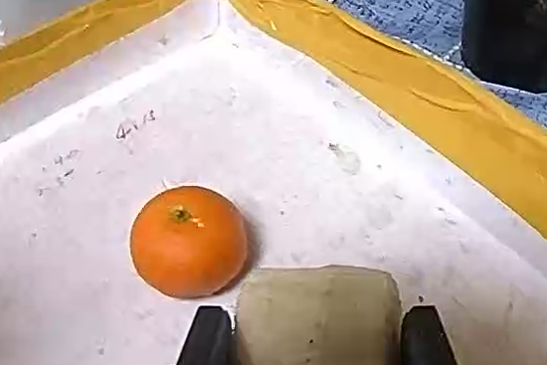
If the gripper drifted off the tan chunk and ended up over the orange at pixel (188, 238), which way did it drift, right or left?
left
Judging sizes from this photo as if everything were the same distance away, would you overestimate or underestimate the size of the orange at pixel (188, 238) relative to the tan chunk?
underestimate
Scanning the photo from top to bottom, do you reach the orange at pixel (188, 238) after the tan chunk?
no
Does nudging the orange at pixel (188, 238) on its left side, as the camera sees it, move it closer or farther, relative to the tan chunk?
closer
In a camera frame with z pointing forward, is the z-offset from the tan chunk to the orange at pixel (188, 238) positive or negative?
positive
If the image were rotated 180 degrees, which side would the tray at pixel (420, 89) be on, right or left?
left
